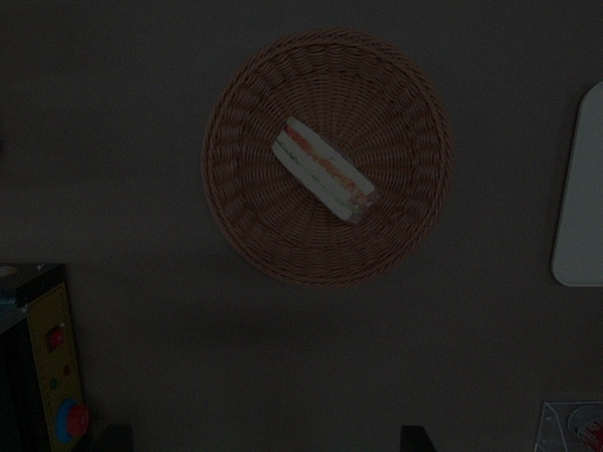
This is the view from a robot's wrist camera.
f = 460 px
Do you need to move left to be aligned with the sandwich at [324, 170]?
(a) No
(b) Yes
(a) No
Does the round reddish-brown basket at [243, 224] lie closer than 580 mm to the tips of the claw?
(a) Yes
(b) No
(a) Yes
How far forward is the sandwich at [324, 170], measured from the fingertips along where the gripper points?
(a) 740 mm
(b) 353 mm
(b) 353 mm
